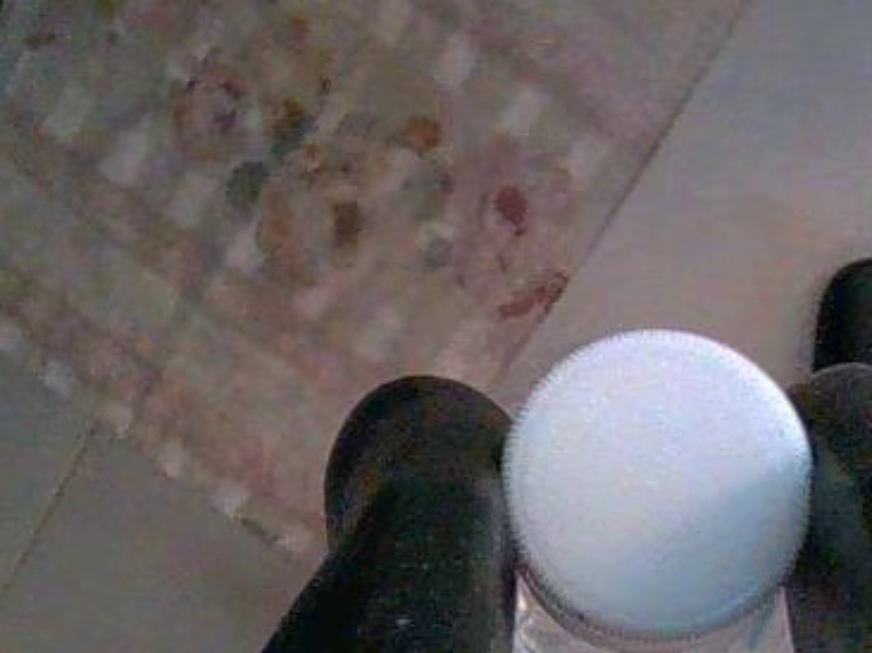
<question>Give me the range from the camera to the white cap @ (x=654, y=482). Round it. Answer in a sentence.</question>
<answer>From the viewpoint of this photo, the white cap @ (x=654, y=482) is 8 cm away.</answer>
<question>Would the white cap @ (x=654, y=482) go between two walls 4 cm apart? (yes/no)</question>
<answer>yes</answer>
